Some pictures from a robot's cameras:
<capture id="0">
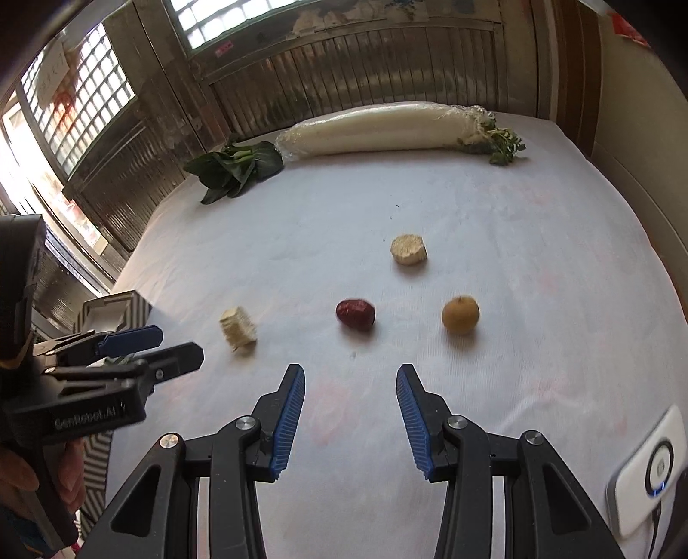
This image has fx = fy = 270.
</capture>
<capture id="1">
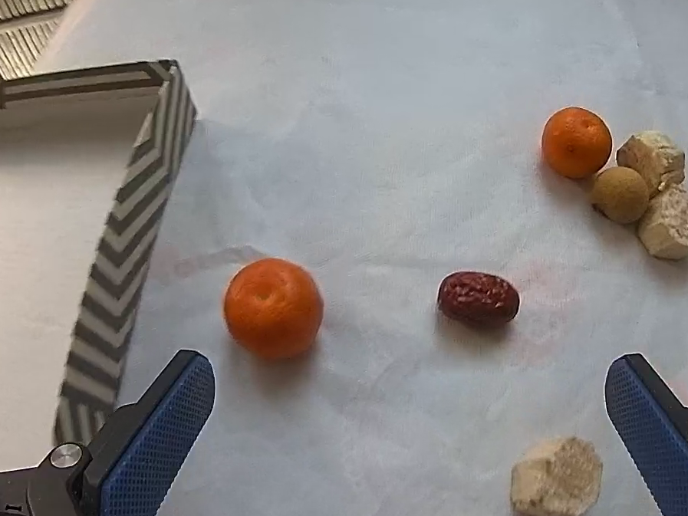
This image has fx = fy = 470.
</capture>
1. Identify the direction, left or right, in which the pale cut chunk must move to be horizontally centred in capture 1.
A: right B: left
B: left
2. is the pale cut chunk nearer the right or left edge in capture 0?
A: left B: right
A: left
